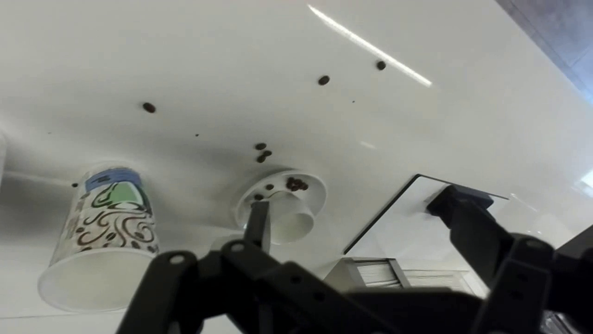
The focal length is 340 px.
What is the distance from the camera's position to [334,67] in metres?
0.33

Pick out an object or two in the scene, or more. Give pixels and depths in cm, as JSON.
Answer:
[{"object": "tea cup", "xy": [292, 225], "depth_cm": 44.8}]

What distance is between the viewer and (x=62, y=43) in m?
0.24

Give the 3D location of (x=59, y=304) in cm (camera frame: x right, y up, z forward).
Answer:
(-19.1, -10.9, 27.3)

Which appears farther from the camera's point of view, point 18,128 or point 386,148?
point 386,148

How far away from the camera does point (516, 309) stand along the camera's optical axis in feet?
0.26

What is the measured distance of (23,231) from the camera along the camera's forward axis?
348mm

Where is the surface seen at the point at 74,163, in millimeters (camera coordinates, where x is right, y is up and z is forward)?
(-206, 5, 313)

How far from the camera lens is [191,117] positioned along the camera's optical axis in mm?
319

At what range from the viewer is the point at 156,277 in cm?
9.9

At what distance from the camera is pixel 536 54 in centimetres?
40.9

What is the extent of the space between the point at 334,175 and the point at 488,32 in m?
0.23

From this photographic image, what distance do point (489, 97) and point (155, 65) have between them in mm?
394

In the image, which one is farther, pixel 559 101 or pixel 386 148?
pixel 559 101

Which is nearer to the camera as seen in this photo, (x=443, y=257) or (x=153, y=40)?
(x=153, y=40)

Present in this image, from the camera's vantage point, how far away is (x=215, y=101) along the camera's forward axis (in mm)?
315

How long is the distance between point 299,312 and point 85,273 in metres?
0.27
